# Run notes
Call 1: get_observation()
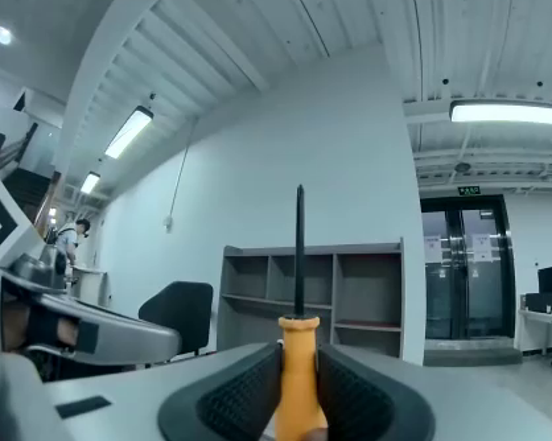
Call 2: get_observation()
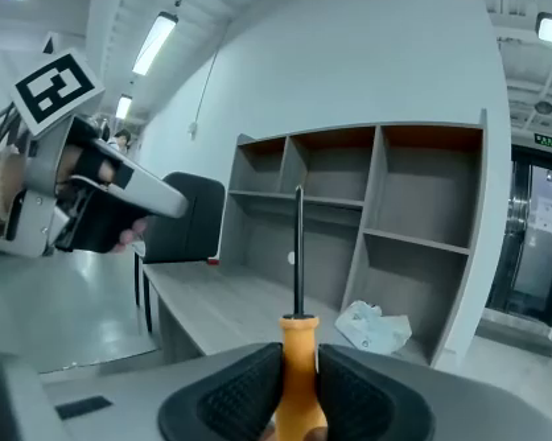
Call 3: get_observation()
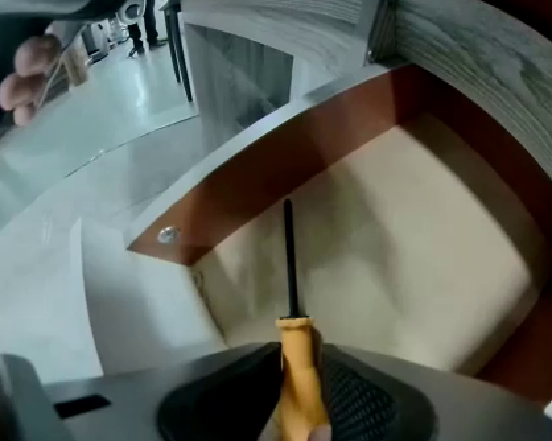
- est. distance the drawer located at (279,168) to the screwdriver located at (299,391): 13 centimetres
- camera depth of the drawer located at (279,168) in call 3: 12 centimetres
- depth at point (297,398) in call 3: 8 centimetres
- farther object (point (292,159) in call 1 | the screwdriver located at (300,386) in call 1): point (292,159) in call 1
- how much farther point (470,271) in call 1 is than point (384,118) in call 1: 122 centimetres
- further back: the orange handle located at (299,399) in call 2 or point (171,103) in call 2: point (171,103) in call 2
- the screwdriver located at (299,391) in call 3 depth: 8 centimetres
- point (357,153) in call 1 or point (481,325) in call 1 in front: point (357,153) in call 1
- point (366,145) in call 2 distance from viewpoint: 59 centimetres
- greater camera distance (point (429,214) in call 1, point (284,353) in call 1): point (429,214) in call 1
